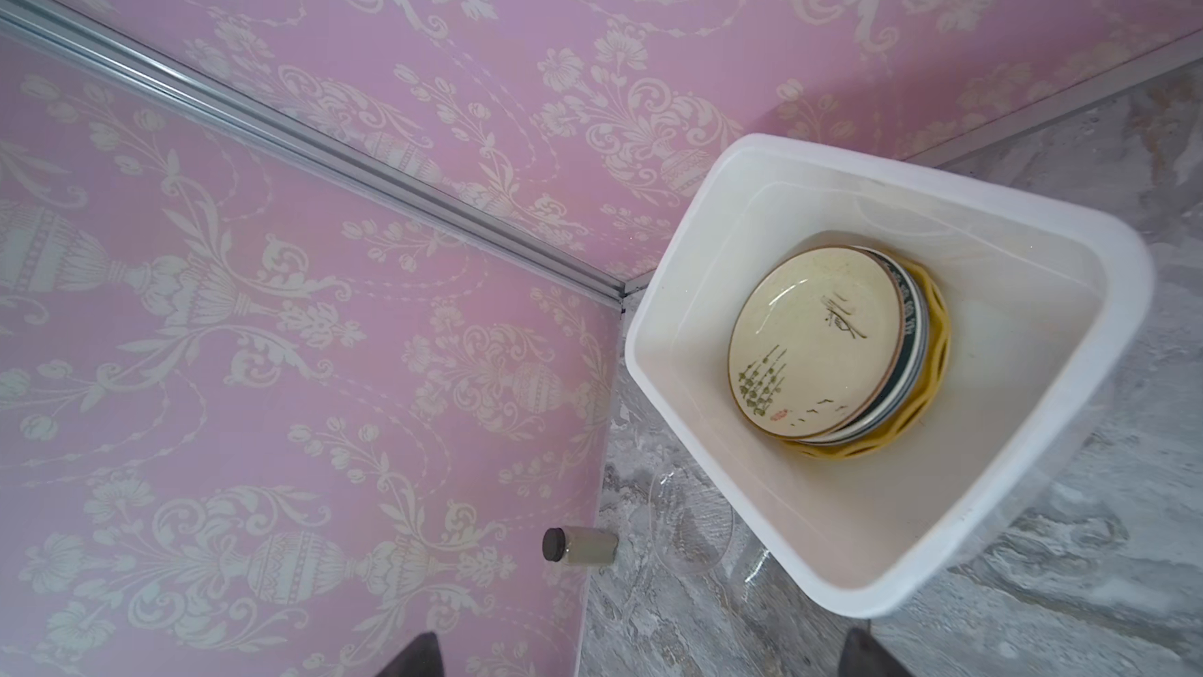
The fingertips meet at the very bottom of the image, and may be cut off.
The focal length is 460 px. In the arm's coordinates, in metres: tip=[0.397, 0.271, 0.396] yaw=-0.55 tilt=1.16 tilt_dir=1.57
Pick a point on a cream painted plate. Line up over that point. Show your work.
Cream painted plate: at (815, 335)
Going straight down, the gripper lands at: (1054, 627)
Error right in the picture ≈ -0.100 m
Error up in the picture ≈ 0.246 m
Picture right, in the arm's axes = (cos(yaw), sin(yaw)) = (cos(-0.55), sin(-0.55)) = (0.853, -0.523)
Picture up, in the arm's axes = (-sin(yaw), cos(yaw)) = (0.523, 0.853)
Move = error right * picture right + error up * picture up = -0.100 * (0.853, -0.523) + 0.246 * (0.523, 0.853) = (0.043, 0.262) m
Goal = tip + move = (0.397, 0.271) + (0.043, 0.262) = (0.440, 0.533) m
Distance to move = sqrt(0.043^2 + 0.262^2) = 0.266 m
Lined up already (within 0.02 m)? 0.266 >= 0.02, so no
